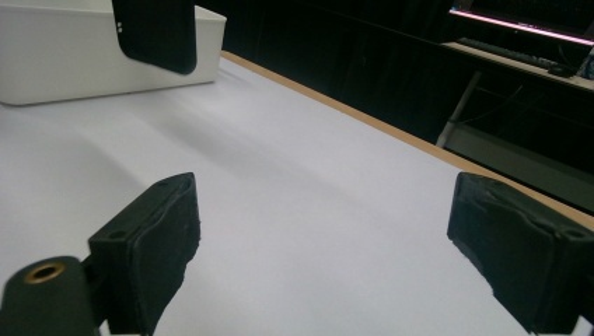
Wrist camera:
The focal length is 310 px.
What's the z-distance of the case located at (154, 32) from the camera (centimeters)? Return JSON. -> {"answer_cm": 22.3}
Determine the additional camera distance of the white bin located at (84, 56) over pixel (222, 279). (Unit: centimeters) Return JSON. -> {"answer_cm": 12.5}
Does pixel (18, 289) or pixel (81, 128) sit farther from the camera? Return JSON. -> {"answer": "pixel (81, 128)"}
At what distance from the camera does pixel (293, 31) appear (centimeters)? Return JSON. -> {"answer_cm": 146.4}
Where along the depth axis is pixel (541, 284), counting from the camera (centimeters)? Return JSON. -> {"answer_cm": 6.1}
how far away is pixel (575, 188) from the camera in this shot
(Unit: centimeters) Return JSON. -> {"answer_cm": 135.0}
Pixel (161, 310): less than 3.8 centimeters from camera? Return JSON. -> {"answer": false}
